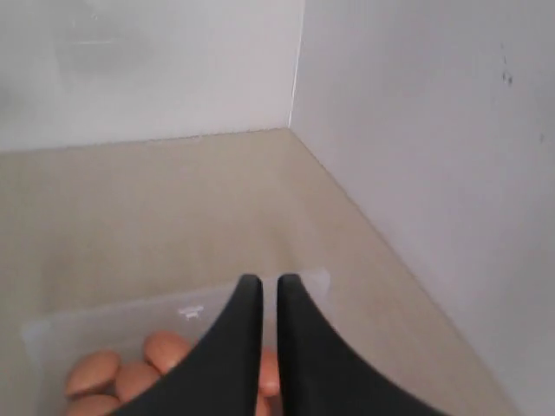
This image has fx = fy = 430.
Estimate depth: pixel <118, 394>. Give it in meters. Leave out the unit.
0.432
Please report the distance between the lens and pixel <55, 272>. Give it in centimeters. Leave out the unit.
59.0
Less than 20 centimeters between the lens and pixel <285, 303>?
Yes.
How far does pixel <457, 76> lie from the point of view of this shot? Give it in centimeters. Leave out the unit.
53.9
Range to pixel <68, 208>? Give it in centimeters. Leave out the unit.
70.8
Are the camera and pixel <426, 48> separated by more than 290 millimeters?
Yes.
